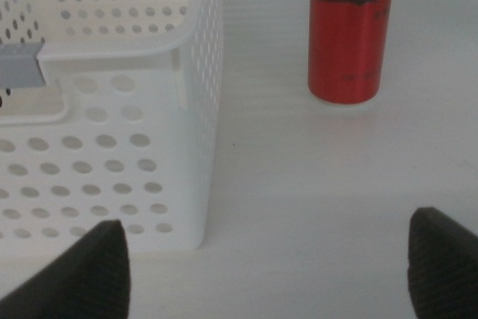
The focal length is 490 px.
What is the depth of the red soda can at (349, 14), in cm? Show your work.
True size ≈ 5.2 cm
Edges: (309, 13), (387, 16)
Size in pixels = √((387 - 309)² + (16 - 13)²) = 78 px
Depth = focal length × true size / size in pixels = 490 × 5.2 / 78 = 32.7 cm
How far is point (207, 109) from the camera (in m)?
0.286
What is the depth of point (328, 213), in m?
0.294
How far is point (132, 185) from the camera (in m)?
0.236
